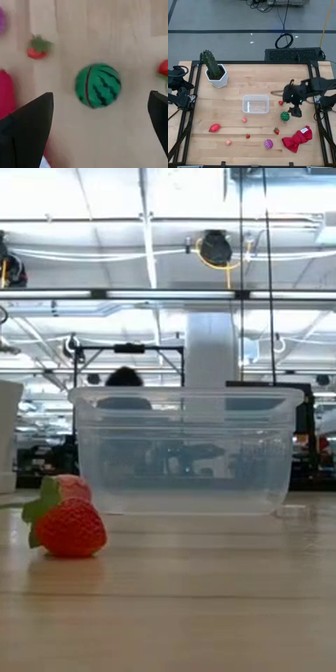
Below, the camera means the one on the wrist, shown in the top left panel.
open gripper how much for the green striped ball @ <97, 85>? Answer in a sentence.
The green striped ball @ <97, 85> is roughly 5.9 centimeters across.
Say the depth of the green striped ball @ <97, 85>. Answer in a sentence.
The green striped ball @ <97, 85> appears at a camera distance of 22.3 centimeters.
